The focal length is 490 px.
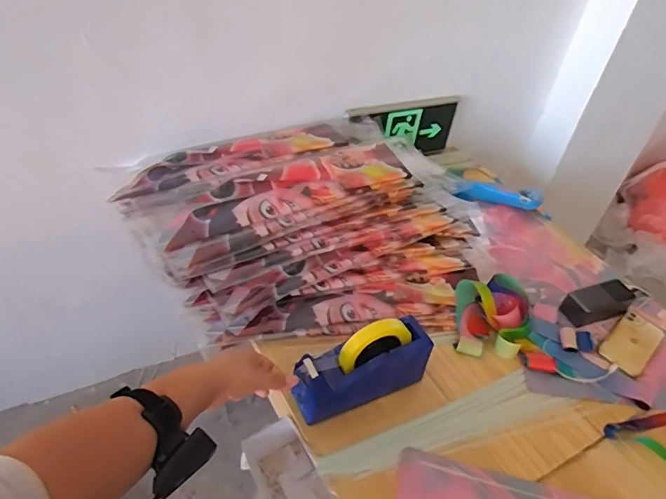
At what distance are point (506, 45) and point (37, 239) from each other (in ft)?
3.867

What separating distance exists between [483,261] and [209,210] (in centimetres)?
54.0

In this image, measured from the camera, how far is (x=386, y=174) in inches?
37.95

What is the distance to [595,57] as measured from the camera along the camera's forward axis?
4.215 feet

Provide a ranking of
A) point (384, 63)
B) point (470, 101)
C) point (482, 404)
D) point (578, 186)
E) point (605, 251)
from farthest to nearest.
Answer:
point (605, 251), point (578, 186), point (470, 101), point (384, 63), point (482, 404)

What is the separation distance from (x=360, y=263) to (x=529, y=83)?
2.724 ft

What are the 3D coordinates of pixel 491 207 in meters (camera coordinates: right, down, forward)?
(0.375, -0.099, 1.158)

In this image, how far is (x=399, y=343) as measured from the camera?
0.711 m

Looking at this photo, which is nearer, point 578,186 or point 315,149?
point 315,149

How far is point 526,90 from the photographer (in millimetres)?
1361

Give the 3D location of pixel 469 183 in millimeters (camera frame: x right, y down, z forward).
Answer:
(324, -157, 1158)

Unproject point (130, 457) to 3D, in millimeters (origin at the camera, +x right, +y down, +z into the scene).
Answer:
(-199, 204, 479)

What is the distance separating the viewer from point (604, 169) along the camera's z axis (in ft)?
5.360

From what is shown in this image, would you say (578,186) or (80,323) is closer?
(80,323)

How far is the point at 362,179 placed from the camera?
3.096 ft

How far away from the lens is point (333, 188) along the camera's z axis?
3.030 feet

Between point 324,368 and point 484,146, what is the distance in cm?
98.9

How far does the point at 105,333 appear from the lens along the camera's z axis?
3.565 feet

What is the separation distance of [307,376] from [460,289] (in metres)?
0.395

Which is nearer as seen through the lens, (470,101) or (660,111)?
(470,101)

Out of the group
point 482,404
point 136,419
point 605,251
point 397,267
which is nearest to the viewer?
point 136,419

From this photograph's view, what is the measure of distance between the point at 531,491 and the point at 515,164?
103.5 centimetres

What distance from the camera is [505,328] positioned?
854 millimetres
